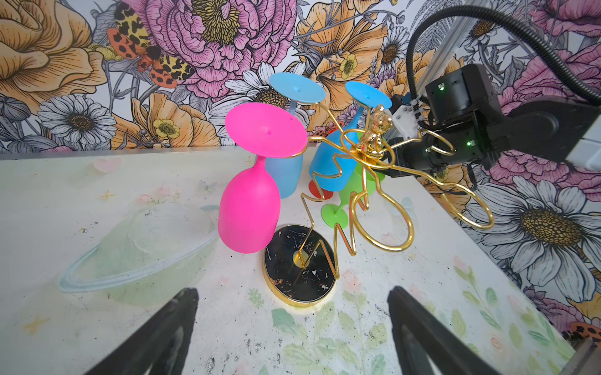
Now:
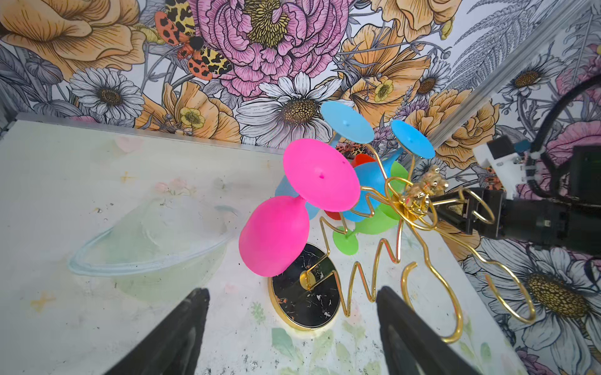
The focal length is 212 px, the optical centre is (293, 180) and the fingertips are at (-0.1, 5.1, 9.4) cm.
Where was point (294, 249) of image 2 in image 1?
[268, 218]
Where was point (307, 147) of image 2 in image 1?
[250, 110]
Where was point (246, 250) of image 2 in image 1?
[224, 231]
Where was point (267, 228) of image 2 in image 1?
[236, 202]
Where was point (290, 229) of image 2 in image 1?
[256, 195]
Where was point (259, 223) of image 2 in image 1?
[229, 200]
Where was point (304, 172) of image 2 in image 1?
[251, 132]
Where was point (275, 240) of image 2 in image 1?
[245, 210]
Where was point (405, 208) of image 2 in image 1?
[363, 155]
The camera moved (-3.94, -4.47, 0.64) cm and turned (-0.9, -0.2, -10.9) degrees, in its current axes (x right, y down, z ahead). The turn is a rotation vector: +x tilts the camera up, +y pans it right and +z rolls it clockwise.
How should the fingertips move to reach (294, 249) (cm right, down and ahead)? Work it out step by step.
Match in image 1: (268, 218)
Lens distortion: small
Corrected for the turn = (268, 218) rotated by (0.9, 0.2, 10.9) degrees = (262, 209)
Parallax in y = 209 − 249 = -40 px
Pixels from centre = 209 − 180 = 29 px
Depth = (focal length × move down − pixels from centre × move ahead) / parallax = (212 × (-4.47) − 29 × 0.64) / (-40) = (-947.64 − 18.56) / (-40) = -966.2 / (-40) = 24.2 cm
Right of the camera ≈ 0.2 cm
Down from the camera ≈ 7.4 cm
Offset = (right, down, depth) − fingertips = (0.2, 7.4, 24.2) − (-0.1, 5.1, 9.4) = (0.3, 2.3, 14.8) cm
Between the fingers? no
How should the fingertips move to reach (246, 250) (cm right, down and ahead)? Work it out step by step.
Match in image 1: (224, 231)
Lens distortion: small
Corrected for the turn = (224, 231) rotated by (0.9, 0.2, 10.9) degrees = (217, 214)
Parallax in y = 214 − 250 = -36 px
Pixels from centre = 214 − 180 = 34 px
Depth = (focal length × move down − pixels from centre × move ahead) / parallax = (212 × (-4.47) − 34 × 0.64) / (-36) = (-947.64 − 21.76) / (-36) = -969.4 / (-36) = 26.9 cm
Right of the camera ≈ -5.9 cm
Down from the camera ≈ 8.3 cm
Offset = (right, down, depth) − fingertips = (-5.9, 8.3, 26.9) − (-0.1, 5.1, 9.4) = (-5.8, 3.2, 17.5) cm
Between the fingers? no
